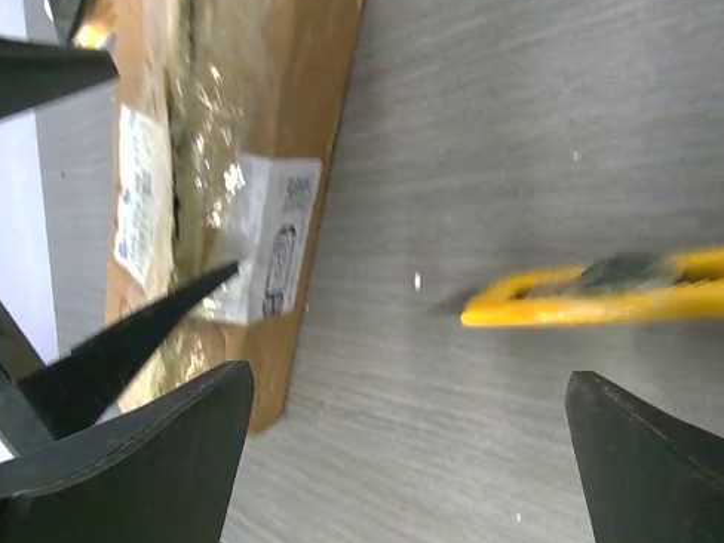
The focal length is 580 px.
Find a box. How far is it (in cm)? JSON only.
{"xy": [235, 45], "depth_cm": 20.9}
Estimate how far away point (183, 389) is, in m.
0.122
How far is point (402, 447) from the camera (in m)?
0.251
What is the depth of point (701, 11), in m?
0.150
